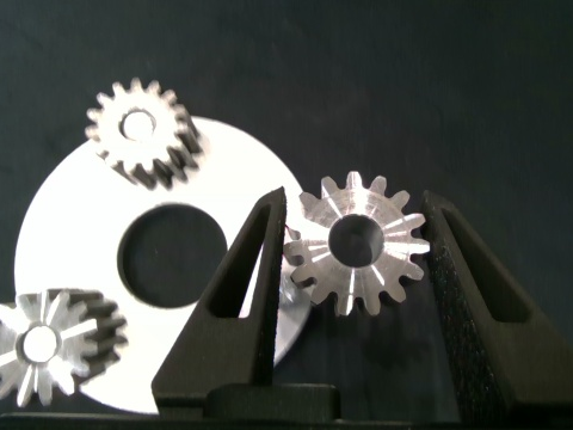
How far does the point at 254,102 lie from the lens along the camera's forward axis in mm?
209

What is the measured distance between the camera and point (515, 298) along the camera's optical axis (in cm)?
7.9

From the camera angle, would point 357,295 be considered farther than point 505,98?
No

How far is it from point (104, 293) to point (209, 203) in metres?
0.062

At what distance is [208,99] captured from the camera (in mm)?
208

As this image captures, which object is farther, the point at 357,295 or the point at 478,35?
the point at 478,35

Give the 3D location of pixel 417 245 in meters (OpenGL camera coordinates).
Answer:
(0.038, -0.009, -0.109)

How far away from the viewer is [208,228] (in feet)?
0.639

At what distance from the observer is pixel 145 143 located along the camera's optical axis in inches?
6.68

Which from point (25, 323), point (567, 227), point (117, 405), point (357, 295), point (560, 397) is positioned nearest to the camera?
point (560, 397)

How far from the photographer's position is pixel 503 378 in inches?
2.54

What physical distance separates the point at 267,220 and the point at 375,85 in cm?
13.9

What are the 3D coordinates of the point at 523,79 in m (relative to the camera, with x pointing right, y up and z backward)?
(0.142, 0.081, -0.219)

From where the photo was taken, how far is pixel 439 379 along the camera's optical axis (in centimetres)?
18.7

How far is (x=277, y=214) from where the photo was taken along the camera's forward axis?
10.8 centimetres

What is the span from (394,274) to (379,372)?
102mm

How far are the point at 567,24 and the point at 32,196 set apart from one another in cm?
32.0

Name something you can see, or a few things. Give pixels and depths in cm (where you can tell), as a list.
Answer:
- larger gear [355, 243]
- white disc [69, 239]: 18.6 cm
